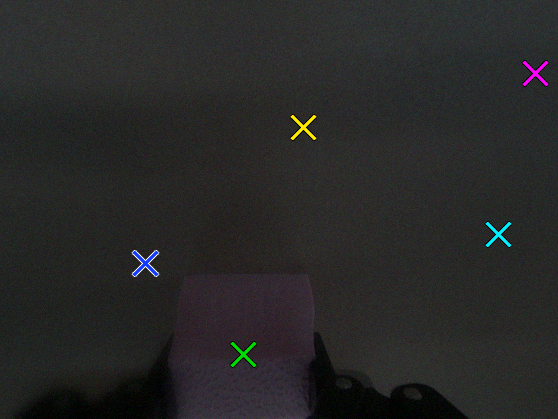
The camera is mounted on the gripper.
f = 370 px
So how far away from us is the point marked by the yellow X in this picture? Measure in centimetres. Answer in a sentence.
The point marked by the yellow X sits 15.9 cm from the camera.
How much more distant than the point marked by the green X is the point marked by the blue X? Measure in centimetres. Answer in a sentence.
Relative to the point marked by the green X, the point marked by the blue X is further back by 4.7 cm.
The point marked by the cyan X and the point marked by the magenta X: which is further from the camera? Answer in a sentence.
Checking the point marked by the cyan X against the point marked by the magenta X, the farther from the camera turns out to be the point marked by the cyan X.
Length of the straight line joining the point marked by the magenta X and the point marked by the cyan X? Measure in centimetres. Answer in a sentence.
A string stretched from the point marked by the magenta X to the point marked by the cyan X would measure 7.3 cm.
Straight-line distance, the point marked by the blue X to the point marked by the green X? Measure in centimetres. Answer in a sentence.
The vector from the point marked by the blue X to the point marked by the green X has a length of 7.4 cm.
